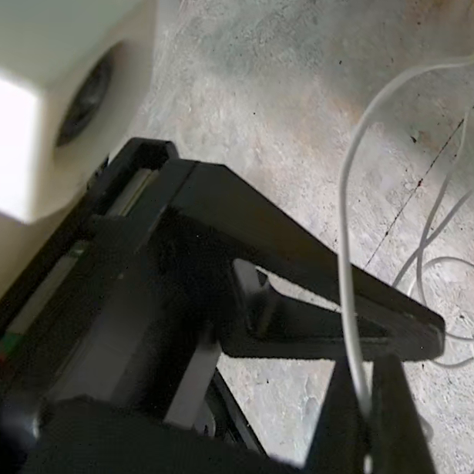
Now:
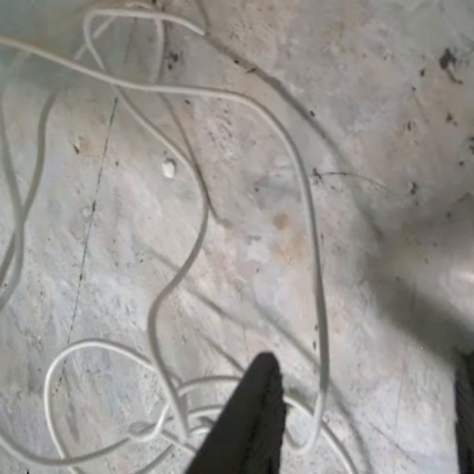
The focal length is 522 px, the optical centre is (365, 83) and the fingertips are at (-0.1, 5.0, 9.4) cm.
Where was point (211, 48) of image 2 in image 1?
out of view
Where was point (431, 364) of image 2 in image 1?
out of view
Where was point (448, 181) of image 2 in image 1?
out of view
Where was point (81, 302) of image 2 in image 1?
[380, 252]
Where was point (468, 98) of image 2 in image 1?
out of view
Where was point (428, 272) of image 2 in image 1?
out of view
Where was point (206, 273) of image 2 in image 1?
out of view
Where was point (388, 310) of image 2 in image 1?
out of view
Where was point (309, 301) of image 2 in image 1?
out of view
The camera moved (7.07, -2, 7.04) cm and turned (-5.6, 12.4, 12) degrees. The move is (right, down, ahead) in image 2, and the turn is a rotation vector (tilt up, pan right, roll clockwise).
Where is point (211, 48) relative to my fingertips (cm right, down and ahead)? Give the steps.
Match in image 1: out of view, so can't triangulate
Estimated depth ~ 12.8 cm
Right of the camera = (x - centre x) * depth / focal length = (211 - 365) * 12.8 / 522 = -3.8 cm
Down from the camera = (y - centre y) * depth / focal length = (48 - 83) * 12.8 / 522 = -0.9 cm
From the fingertips = (right, down, depth) - fingertips = (-3.8, -0.9, 12.8) - (-0.1, 5.0, 9.4) = (-3.7, -5.9, 3.4) cm
Between the fingers? no
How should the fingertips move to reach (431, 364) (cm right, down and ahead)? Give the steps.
Match in image 1: out of view, so can't triangulate
Estimated depth ~ 10.1 cm
Right of the camera ~ 1.3 cm
Down from the camera ~ 5.1 cm
From the fingertips = (right, down, depth) - fingertips = (1.3, 5.1, 10.1) - (-0.1, 5.0, 9.4) = (1.4, 0.1, 0.7) cm
Between the fingers? maybe
